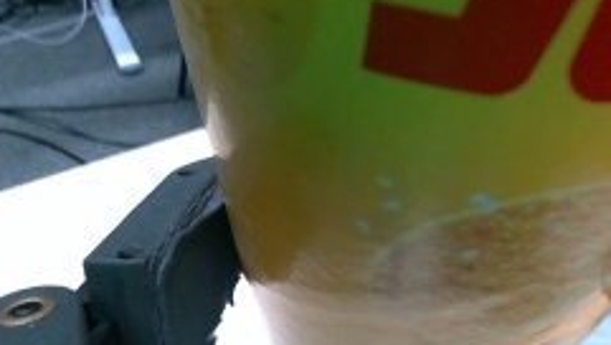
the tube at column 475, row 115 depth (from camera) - 4.2 cm
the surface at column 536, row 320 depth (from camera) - 6.4 cm
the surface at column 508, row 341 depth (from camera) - 6.7 cm
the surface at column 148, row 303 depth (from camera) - 7.1 cm
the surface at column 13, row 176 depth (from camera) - 155.6 cm
